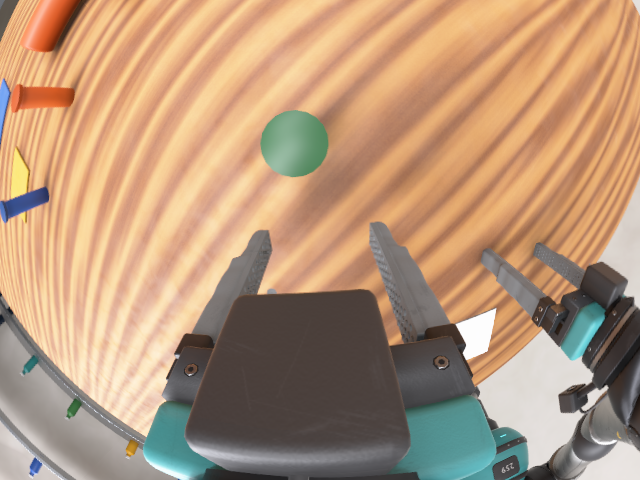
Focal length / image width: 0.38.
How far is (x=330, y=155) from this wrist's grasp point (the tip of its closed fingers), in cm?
7.1

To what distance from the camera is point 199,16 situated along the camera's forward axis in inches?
5.43

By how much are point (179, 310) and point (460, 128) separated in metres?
0.362

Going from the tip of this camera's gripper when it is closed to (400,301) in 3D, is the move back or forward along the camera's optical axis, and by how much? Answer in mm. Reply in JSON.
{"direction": "back", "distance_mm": 73}

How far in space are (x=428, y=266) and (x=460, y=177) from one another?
9.3 cm

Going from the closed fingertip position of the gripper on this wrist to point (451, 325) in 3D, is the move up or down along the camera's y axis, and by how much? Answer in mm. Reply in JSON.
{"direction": "down", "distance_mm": 32}

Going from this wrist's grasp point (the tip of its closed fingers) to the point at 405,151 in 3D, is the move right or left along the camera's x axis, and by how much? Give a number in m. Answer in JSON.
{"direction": "right", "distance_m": 0.073}

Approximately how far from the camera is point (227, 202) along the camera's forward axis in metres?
0.207

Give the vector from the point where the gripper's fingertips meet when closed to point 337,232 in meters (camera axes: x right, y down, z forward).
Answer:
(0.016, -0.004, 0.048)

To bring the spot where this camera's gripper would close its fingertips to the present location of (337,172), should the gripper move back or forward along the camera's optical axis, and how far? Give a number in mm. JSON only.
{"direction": "forward", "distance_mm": 28}

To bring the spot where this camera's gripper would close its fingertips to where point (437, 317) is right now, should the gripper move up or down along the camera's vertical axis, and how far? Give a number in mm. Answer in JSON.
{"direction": "down", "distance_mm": 31}

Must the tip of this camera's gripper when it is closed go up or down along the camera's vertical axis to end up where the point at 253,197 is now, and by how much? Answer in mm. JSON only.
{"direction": "up", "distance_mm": 35}

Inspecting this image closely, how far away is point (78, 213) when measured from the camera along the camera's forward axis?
210 millimetres

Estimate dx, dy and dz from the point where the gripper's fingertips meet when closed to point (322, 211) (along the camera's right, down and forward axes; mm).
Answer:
(2, -22, 41)

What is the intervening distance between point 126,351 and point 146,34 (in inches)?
18.57

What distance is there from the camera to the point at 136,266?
236 mm

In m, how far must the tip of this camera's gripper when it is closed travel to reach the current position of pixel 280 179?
0.067

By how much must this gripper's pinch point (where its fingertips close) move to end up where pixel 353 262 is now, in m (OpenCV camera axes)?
(0.032, 0.024, 0.059)

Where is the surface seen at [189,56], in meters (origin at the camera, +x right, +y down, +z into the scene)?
(-0.119, -0.167, 0.154)

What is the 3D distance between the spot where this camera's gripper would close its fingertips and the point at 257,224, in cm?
7.4
